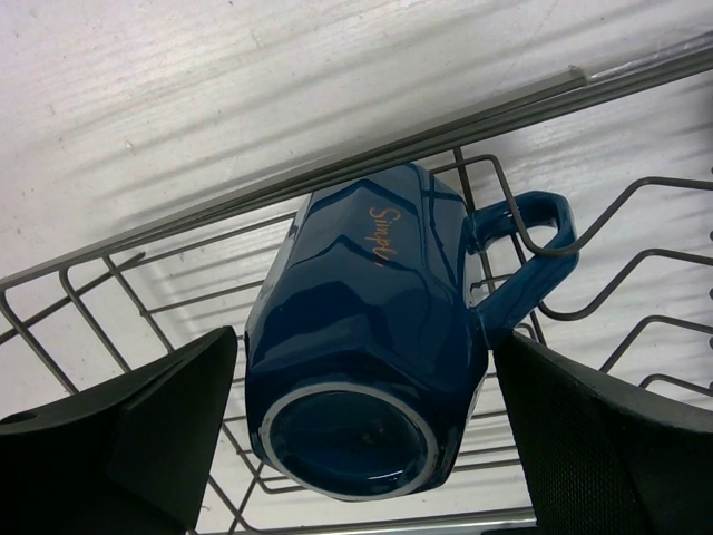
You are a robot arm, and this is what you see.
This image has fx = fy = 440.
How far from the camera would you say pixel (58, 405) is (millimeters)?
81 millimeters
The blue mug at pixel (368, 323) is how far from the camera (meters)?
0.103 meters
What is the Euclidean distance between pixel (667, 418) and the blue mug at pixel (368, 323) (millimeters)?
60 millimeters
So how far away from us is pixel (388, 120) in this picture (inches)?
7.9 inches
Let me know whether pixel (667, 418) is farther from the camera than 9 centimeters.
no
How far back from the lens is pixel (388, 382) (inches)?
3.9 inches
